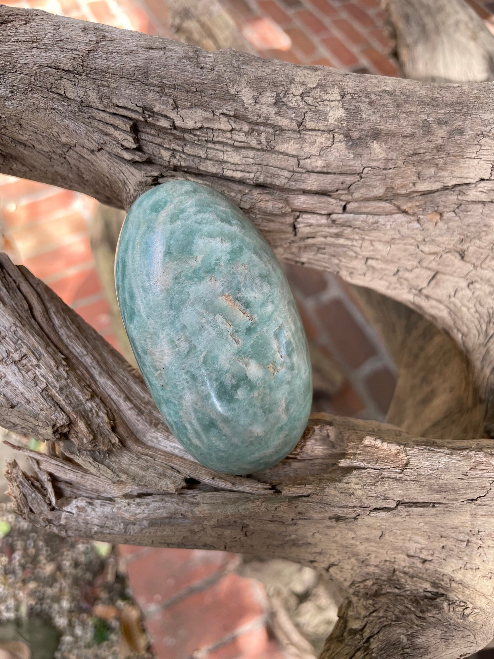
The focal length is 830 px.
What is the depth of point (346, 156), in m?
0.22
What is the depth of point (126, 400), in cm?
22.1
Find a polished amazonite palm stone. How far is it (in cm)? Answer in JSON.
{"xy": [214, 327], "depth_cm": 19.9}
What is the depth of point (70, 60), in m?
0.22
